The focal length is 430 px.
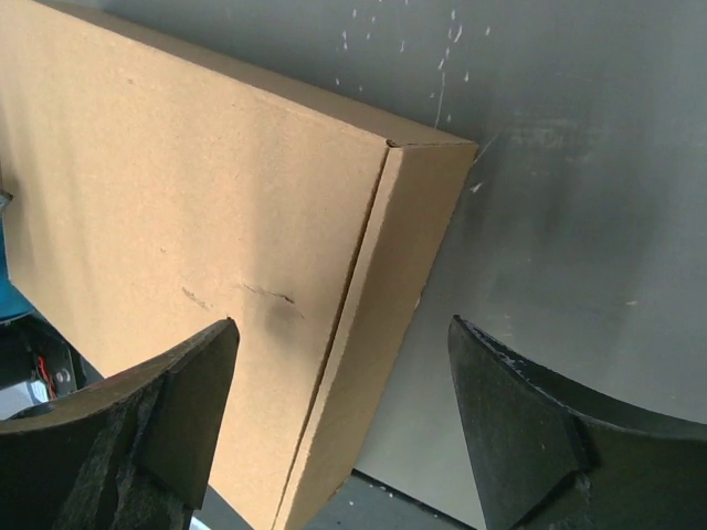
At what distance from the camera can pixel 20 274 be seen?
28.5 cm

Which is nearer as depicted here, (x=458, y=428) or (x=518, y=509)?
(x=518, y=509)

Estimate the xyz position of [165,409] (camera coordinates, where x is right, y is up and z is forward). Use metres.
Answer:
(-0.040, -0.030, 0.090)

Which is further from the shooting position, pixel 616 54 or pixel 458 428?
pixel 458 428

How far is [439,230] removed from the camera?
0.539ft

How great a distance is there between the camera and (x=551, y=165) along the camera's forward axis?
0.484 feet

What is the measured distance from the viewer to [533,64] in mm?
143

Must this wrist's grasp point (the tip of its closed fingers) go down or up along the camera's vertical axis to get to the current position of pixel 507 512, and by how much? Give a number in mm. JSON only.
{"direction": "down", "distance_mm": 34}

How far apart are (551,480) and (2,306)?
515 mm

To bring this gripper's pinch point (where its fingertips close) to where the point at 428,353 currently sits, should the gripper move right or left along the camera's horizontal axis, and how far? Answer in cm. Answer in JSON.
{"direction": "right", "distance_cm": 3.7}

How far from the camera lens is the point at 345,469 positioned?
0.716ft

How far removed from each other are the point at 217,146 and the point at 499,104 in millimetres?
100

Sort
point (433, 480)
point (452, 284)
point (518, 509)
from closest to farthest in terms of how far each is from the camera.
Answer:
point (518, 509) → point (452, 284) → point (433, 480)

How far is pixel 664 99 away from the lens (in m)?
0.13

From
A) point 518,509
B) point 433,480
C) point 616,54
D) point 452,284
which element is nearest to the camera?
point 518,509

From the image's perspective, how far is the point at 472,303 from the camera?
0.575 ft

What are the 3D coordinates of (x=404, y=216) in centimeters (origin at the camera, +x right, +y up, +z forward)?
(1.6, 1.6, 13.1)

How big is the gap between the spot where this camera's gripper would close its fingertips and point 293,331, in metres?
0.02

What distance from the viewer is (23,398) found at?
19.85 inches

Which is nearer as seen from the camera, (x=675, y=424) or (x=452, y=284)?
(x=675, y=424)

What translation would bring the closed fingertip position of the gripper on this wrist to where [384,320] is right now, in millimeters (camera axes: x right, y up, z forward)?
(15, 1, 12)

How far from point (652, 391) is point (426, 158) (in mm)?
112

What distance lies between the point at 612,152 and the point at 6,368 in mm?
528

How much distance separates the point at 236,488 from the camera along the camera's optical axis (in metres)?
0.19

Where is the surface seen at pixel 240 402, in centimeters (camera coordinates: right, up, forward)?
(-4.6, -5.5, 17.7)

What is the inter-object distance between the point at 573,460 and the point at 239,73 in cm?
15.6

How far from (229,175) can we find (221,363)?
63mm
